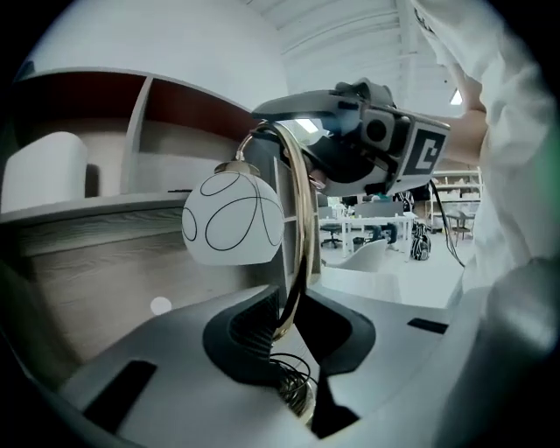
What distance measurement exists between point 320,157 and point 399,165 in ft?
0.228

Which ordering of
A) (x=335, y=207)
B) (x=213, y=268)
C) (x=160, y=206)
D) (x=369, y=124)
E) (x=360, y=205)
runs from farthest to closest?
(x=335, y=207)
(x=360, y=205)
(x=213, y=268)
(x=160, y=206)
(x=369, y=124)

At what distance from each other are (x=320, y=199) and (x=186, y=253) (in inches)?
104.42

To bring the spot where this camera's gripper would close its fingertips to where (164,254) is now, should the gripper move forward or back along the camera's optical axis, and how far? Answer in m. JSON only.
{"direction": "forward", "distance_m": 0.134}

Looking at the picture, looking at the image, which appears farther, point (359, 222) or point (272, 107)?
point (359, 222)

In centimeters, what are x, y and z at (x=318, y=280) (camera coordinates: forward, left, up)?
(52.6, -15.9, -24.9)

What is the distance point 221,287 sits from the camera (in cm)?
35.1

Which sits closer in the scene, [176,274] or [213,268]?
[176,274]

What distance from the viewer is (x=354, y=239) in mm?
2620

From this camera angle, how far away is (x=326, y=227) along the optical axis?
10.340ft

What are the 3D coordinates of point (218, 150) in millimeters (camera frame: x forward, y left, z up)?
(352, 193, 218)

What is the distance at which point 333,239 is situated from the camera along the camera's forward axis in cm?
322.2

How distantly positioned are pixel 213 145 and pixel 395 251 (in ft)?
10.798

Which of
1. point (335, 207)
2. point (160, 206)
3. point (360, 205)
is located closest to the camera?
point (160, 206)

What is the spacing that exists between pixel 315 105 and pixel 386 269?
2560mm

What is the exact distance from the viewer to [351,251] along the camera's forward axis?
2614mm

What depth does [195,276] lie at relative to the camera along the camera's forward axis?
0.298m

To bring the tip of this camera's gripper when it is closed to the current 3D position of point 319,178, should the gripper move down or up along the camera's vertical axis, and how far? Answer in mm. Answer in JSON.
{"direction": "up", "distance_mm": 93}

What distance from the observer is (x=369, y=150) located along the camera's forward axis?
0.098 metres

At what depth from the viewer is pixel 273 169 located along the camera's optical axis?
13.54 inches

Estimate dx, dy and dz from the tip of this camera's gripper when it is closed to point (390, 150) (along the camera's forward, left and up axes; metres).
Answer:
(-0.026, -0.084, 0.114)

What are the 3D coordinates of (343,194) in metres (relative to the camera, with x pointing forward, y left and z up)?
(0.119, -0.060, 0.027)

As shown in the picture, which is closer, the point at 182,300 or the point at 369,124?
the point at 369,124

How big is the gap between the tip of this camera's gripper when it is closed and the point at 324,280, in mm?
487

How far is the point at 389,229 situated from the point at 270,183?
10.471 feet

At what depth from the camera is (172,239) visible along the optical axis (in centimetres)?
26.1

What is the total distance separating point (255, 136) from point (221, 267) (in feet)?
1.167
